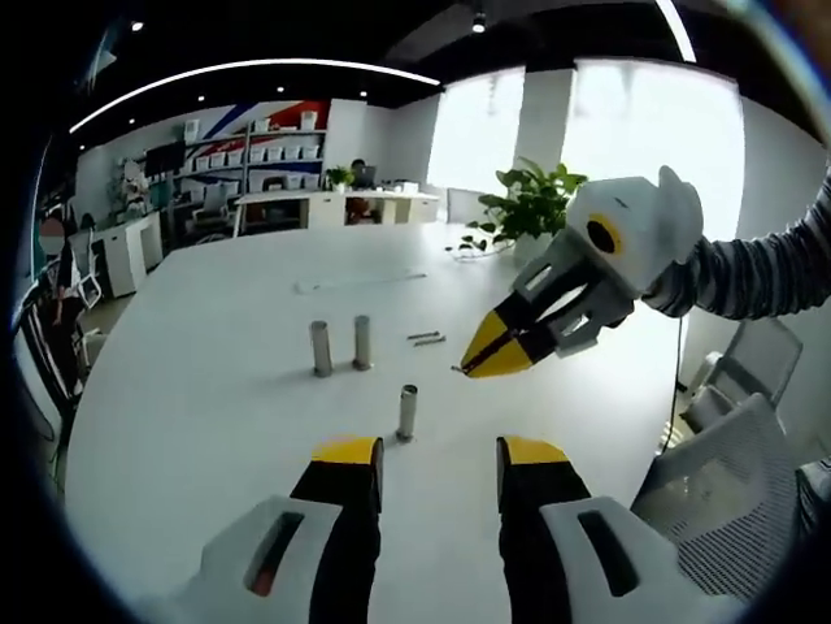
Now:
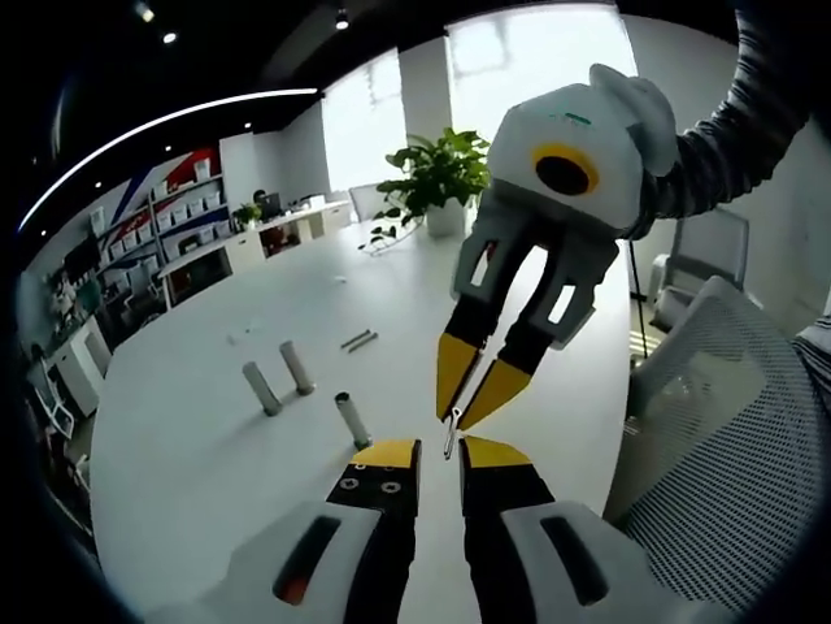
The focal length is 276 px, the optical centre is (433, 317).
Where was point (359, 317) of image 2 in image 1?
[431, 316]
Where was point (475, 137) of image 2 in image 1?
[585, 182]
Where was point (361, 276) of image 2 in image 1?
[442, 277]
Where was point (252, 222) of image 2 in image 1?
[342, 186]
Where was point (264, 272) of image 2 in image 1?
[343, 237]
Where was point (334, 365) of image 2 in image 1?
[396, 353]
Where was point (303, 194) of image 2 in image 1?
[399, 176]
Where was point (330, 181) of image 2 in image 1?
[428, 173]
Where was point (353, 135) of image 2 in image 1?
[463, 138]
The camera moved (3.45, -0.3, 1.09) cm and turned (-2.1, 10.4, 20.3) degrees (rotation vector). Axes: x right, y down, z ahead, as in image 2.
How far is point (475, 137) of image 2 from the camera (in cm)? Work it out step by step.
Match in image 1: (585, 182)
Lens distortion: too large to triangulate
Depth: about 69.2 cm
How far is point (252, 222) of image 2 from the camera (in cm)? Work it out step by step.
Match in image 1: (342, 186)
Lens distortion: too large to triangulate
Depth: about 251.3 cm
